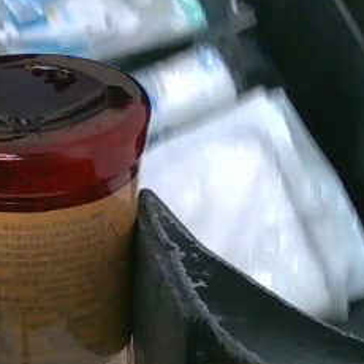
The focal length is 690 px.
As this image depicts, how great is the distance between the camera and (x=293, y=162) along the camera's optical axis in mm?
286

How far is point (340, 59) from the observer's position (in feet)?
0.878

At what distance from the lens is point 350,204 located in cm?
30.1

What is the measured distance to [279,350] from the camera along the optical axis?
7.6 centimetres

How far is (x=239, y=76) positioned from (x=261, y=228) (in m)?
0.066

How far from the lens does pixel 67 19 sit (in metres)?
0.274

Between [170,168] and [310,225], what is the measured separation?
61 mm

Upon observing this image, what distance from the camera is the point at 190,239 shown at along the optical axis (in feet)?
0.375

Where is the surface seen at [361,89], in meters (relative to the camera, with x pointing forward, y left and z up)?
(0.267, -0.065, 0.035)

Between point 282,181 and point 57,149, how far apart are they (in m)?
0.184

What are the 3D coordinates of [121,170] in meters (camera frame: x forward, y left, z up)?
(0.112, 0.010, 0.002)

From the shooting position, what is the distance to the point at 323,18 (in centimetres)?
26.3

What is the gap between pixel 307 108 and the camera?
30.5 cm

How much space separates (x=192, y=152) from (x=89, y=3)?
75mm

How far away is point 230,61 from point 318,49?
0.122 ft

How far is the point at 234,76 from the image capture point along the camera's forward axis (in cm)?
29.2

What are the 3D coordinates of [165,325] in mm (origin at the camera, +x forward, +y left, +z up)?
(83, 2, -17)

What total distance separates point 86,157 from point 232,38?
20.5 cm
